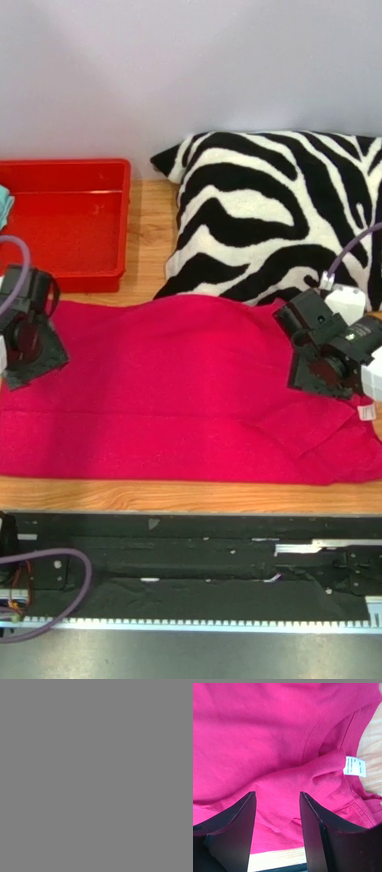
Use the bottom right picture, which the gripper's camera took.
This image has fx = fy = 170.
**Distance the end effector must still advance to draw even with the white label at [354, 766]? Answer in a sentence.**
The white label at [354, 766] is 6.7 centimeters ahead.

**Check: the white label at [354, 766] lies to the left of the end effector?**
Nope.

